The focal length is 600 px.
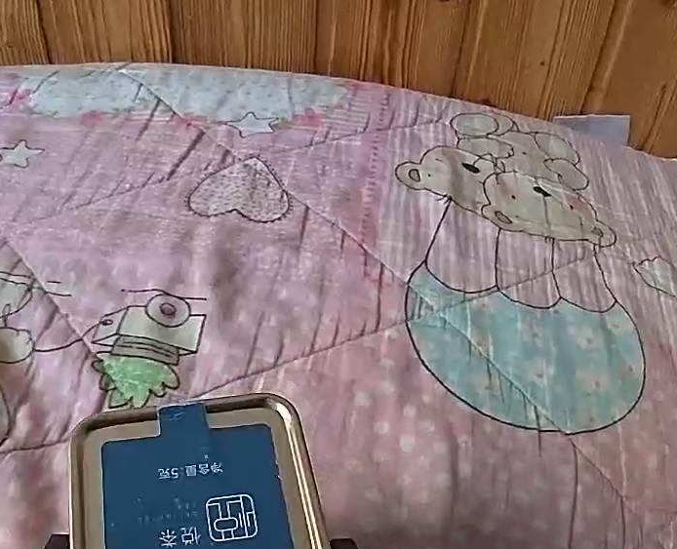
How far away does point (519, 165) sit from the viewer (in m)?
0.328

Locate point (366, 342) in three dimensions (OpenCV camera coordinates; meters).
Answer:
(0.011, 0.025, 0.226)

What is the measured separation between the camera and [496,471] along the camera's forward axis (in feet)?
0.641

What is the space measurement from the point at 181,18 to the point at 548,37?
22.8cm

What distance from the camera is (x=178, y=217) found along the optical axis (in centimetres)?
26.2

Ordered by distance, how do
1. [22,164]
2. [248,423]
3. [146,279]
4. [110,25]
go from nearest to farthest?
[248,423]
[146,279]
[22,164]
[110,25]

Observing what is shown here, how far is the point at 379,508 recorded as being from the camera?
0.593ft

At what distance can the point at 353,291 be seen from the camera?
244 mm

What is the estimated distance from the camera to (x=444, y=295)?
9.79 inches

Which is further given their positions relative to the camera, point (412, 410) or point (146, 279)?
point (146, 279)

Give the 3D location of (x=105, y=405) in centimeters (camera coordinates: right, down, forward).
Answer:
(-8.0, 4.4, 19.3)

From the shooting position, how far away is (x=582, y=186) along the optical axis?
12.78 inches

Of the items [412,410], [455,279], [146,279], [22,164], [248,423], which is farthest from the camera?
[22,164]

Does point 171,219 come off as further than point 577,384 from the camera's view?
Yes

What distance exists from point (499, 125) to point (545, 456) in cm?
21.8

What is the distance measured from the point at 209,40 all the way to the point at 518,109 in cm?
20.5

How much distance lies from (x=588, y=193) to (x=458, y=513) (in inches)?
8.38

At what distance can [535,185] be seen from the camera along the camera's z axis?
317 mm

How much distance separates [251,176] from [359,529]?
0.176 m

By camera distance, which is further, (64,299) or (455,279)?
(455,279)

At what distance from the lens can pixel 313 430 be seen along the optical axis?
197 mm

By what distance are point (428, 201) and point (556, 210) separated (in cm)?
7.2

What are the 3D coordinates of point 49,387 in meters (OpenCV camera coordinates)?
(-0.102, 0.038, 0.193)
